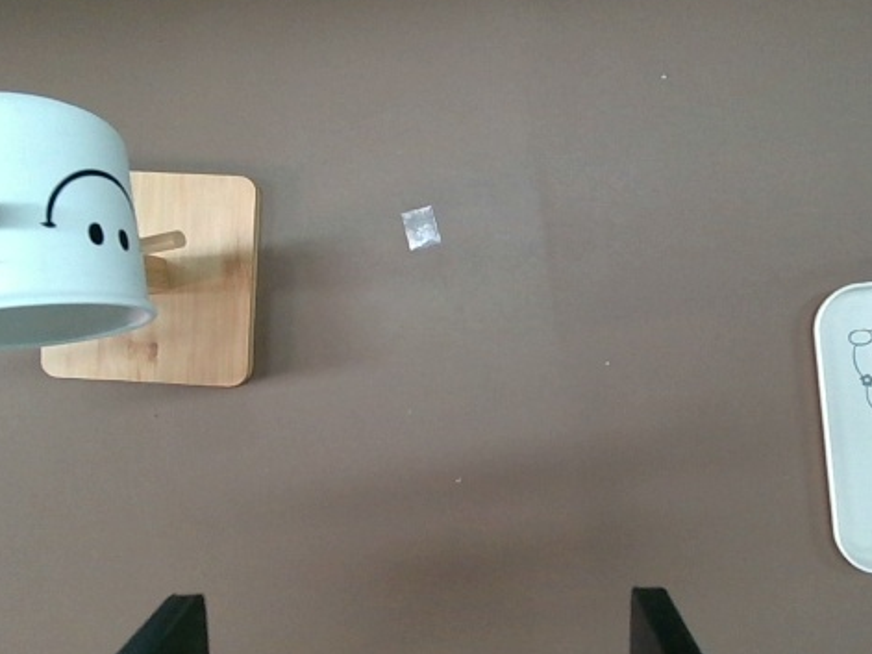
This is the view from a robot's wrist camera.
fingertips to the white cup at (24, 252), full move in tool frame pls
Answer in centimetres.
left by 15.5, up by 8.4, forward by 10.8
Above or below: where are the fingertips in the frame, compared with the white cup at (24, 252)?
below
